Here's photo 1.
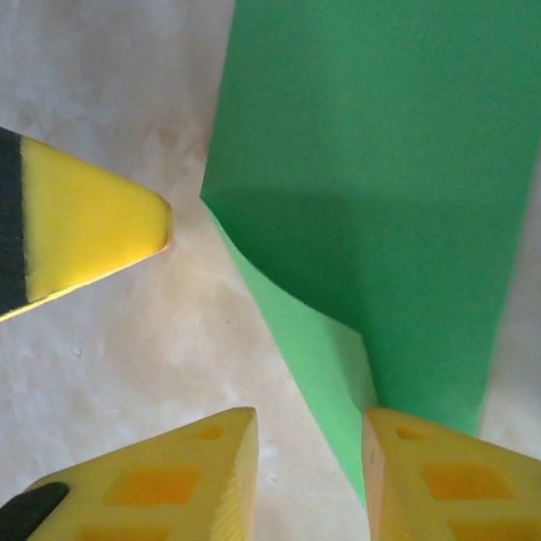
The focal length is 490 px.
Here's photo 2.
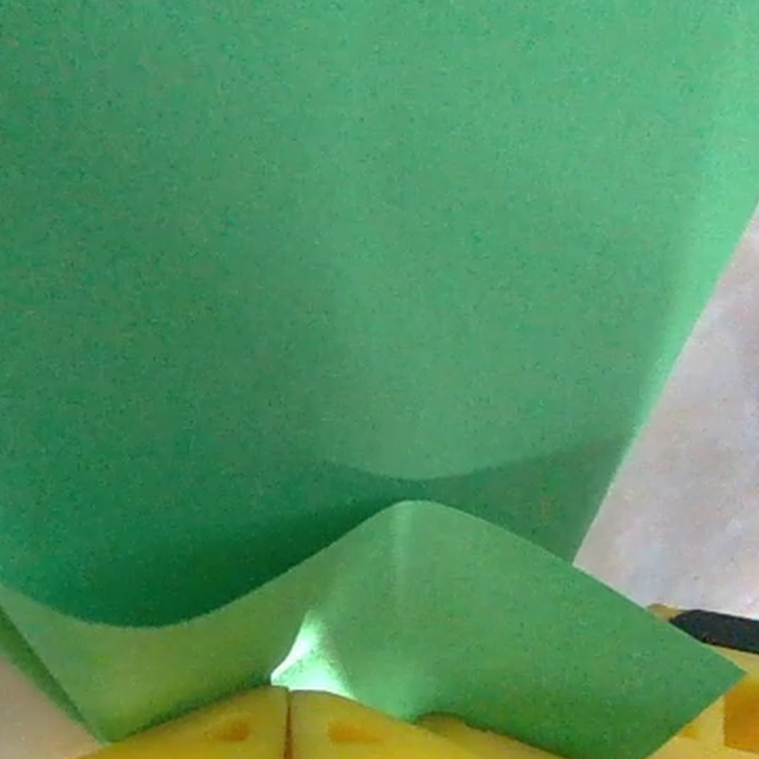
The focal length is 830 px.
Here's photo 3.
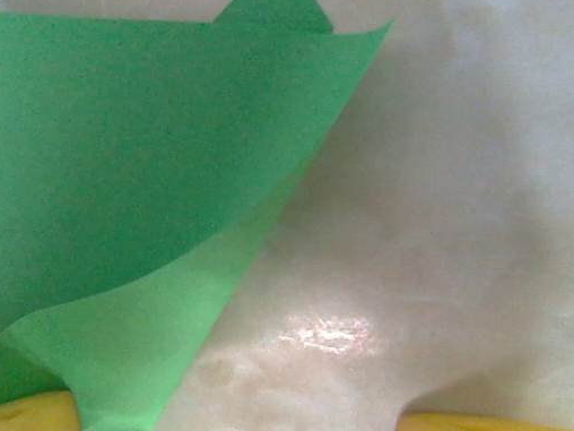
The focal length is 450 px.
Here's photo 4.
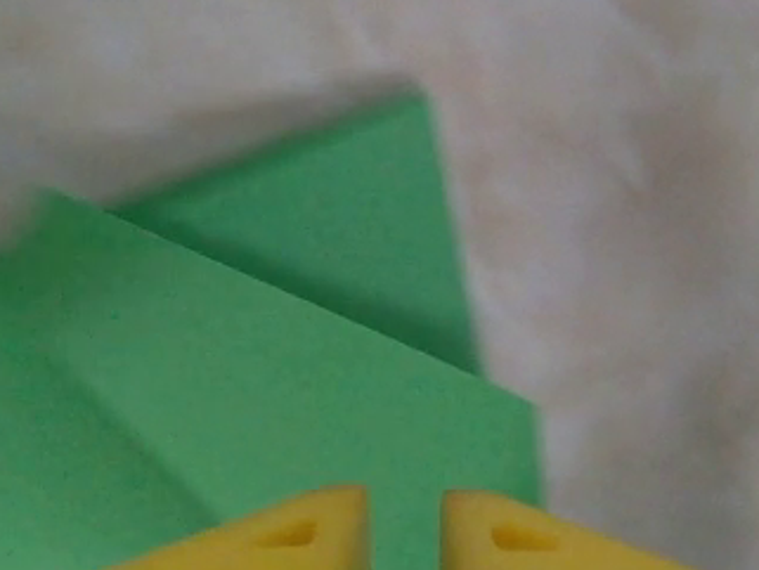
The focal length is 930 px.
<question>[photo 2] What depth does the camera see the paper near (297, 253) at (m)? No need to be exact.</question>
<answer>0.07 m</answer>
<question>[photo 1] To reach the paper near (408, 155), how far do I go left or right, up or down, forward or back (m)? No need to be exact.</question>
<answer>0.03 m right / 0.04 m up / 0.06 m forward</answer>
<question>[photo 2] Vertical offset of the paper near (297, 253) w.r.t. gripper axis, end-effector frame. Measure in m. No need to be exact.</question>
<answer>0.05 m up</answer>
